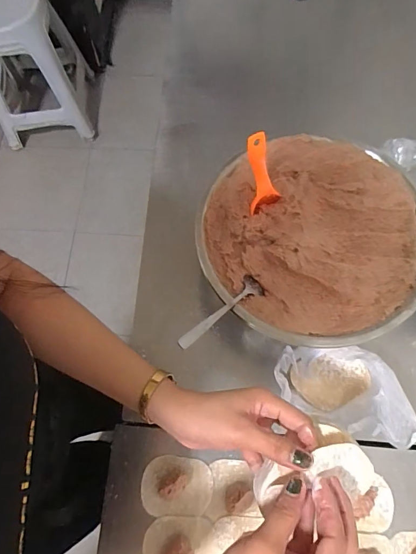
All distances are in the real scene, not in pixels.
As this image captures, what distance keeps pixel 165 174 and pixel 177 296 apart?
0.745ft

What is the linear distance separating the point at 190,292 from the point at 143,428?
0.206m

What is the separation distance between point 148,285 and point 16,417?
0.935 feet

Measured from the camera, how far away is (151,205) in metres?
0.681

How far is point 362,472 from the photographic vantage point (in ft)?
1.069

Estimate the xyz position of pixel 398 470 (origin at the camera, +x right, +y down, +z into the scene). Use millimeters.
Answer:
(243, 248, 499)

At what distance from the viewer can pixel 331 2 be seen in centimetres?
85.5

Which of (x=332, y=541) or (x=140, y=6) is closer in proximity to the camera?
(x=332, y=541)

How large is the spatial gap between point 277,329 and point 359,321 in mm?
98

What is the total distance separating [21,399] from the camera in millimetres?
369

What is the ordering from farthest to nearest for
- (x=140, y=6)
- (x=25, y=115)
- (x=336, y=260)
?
(x=140, y=6) → (x=25, y=115) → (x=336, y=260)

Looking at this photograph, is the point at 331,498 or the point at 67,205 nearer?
the point at 331,498

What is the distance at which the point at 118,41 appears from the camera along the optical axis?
1.735m

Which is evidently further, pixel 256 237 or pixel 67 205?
pixel 67 205

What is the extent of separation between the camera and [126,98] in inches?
73.25

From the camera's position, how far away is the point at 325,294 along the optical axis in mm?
478

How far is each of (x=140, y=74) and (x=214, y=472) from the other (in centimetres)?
179.4

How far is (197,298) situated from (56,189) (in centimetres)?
126.4

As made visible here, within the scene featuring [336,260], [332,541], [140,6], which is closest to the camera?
[332,541]

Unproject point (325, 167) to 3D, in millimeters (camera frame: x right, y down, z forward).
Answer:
(147, -136, 506)

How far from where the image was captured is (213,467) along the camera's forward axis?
499 mm

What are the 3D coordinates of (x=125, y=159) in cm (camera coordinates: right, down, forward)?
(-33.8, -47.5, 160.7)

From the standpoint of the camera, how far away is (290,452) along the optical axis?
299 mm
